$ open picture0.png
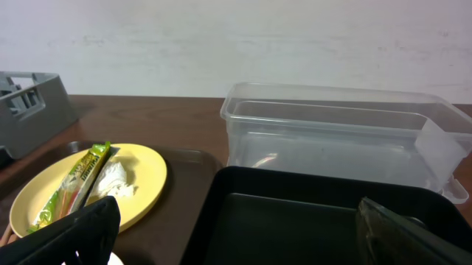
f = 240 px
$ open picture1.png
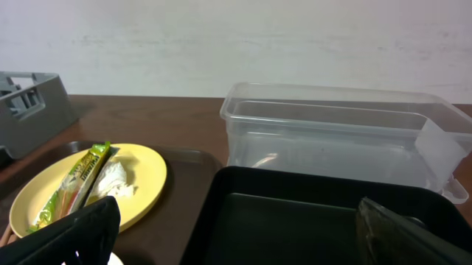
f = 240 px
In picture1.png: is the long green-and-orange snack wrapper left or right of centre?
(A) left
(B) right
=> (A)
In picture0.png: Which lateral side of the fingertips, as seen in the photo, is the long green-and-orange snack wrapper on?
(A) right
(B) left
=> (B)
